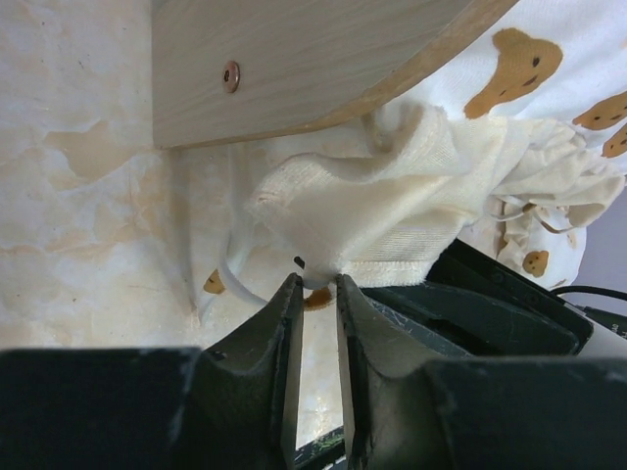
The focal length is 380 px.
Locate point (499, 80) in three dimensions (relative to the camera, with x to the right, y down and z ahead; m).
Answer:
(0.063, -0.054, 0.131)

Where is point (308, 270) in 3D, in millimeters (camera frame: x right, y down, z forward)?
(-4, 14, 158)

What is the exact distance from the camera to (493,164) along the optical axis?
16.4 cm

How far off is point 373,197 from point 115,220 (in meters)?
0.155

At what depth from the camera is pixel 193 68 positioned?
0.579 ft

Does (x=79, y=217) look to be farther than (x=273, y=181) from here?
Yes

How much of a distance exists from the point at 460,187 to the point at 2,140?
0.213 metres

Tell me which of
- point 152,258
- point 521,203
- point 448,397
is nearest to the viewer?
point 448,397

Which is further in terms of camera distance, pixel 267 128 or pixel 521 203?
pixel 521 203

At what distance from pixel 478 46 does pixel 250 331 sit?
0.115 metres

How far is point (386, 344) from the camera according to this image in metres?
0.083

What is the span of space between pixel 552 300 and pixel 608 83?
107 mm

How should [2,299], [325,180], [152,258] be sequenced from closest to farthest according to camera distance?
1. [325,180]
2. [2,299]
3. [152,258]

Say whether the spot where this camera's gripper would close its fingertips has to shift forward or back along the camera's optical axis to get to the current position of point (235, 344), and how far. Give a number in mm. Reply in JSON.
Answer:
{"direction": "back", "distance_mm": 66}

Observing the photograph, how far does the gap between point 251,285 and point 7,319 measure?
0.140 m

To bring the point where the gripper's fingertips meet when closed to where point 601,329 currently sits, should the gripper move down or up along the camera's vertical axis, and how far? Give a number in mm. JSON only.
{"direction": "down", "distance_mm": 23}

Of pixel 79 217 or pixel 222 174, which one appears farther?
pixel 222 174

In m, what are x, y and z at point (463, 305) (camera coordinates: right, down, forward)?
(0.064, 0.031, 0.168)

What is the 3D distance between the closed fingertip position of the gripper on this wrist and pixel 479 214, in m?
0.088

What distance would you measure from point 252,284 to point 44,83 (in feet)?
0.554

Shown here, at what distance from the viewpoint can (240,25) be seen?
14.3 cm

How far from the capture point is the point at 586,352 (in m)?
0.159

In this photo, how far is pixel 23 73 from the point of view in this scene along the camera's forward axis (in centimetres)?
18.3

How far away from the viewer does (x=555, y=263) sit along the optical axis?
0.533 meters

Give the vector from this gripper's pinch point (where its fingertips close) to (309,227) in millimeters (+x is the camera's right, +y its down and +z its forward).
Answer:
(-5, -22, 4)

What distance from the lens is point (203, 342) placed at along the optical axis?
260 mm

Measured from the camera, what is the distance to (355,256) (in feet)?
0.504
